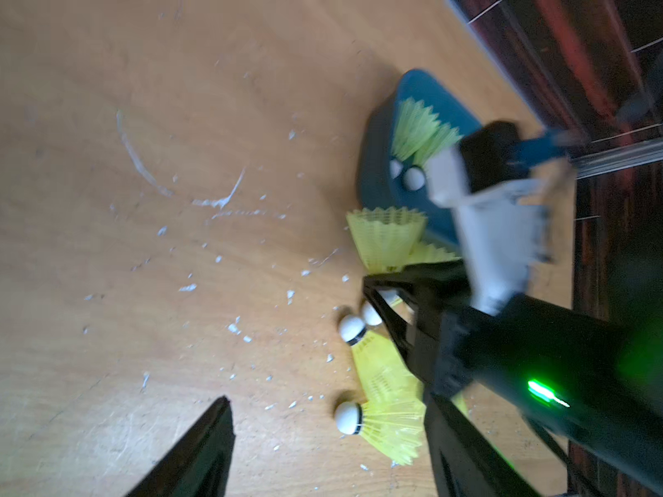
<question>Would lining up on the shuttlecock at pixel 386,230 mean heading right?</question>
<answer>yes</answer>
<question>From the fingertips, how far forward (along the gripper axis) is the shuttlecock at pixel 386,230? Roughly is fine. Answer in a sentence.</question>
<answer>Measured along the approach axis, the fingertips are short of the shuttlecock at pixel 386,230 by 0.14 m.</answer>
